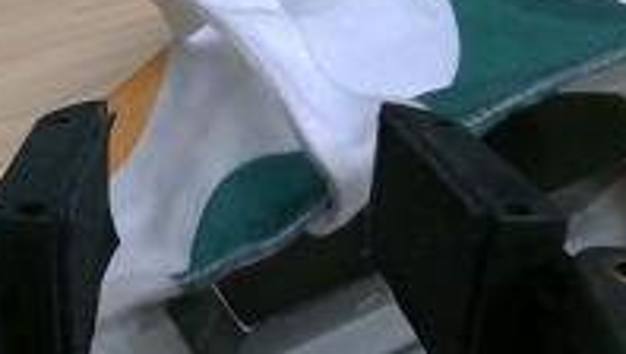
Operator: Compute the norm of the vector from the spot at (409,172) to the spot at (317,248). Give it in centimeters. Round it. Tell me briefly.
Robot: Roughly 12 cm.
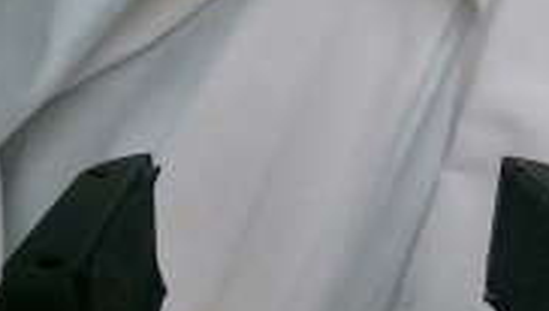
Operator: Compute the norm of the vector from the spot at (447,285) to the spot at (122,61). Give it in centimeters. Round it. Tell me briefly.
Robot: Roughly 13 cm.
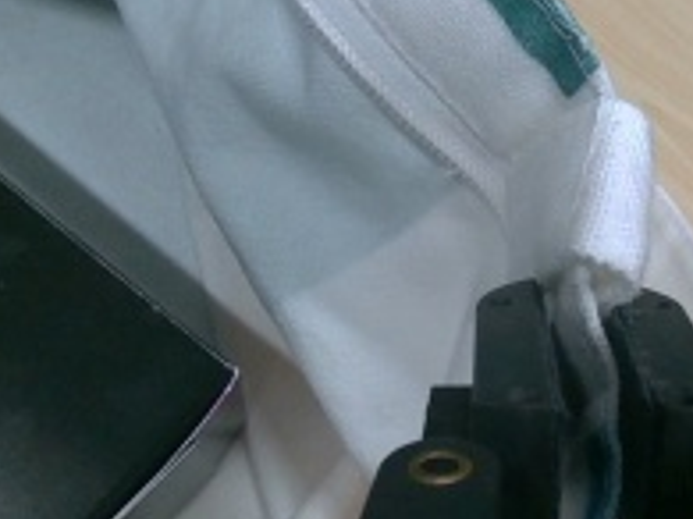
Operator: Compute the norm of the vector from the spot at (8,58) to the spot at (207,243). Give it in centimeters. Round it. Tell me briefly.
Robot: Roughly 7 cm.
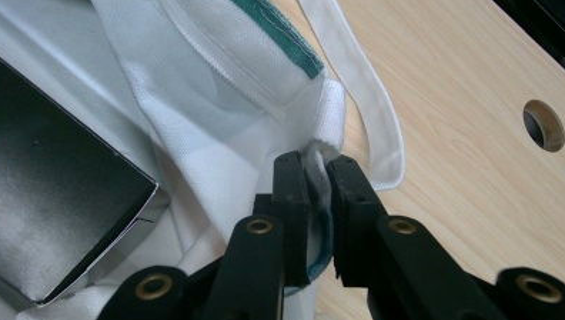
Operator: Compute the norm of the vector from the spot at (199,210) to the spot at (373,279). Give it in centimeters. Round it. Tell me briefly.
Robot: Roughly 11 cm.
